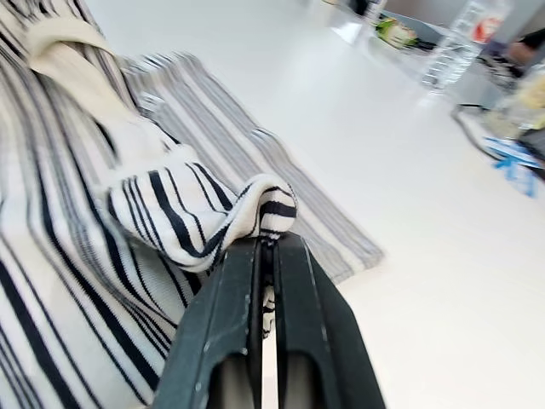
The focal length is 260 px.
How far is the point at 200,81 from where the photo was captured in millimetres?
302

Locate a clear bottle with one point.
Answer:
(451, 51)

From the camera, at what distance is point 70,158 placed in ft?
0.524

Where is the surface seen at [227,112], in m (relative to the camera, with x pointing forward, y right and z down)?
(0.285, -0.049, -0.116)

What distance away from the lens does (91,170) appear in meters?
0.155

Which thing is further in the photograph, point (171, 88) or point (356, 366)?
point (171, 88)

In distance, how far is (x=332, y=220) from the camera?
0.799 feet

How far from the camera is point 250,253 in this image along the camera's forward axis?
7.5 centimetres

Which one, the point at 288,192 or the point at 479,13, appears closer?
the point at 288,192

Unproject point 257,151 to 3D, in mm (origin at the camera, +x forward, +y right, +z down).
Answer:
(263, -15, -68)

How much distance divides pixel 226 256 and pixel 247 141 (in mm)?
216

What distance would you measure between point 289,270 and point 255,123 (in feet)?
0.839

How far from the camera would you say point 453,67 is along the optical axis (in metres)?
0.559

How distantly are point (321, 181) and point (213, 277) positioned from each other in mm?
221

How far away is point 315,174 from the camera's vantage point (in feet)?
0.907

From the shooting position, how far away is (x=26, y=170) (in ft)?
0.493

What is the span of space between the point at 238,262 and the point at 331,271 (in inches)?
5.98

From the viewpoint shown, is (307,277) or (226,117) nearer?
(307,277)
